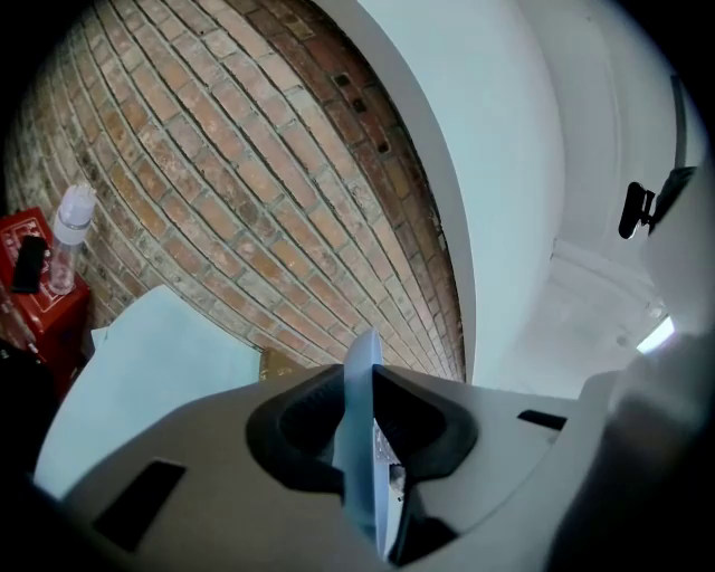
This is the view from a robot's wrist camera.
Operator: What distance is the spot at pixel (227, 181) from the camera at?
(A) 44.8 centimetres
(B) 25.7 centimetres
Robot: B
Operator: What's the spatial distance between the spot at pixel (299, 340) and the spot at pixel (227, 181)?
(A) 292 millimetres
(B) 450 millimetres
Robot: B
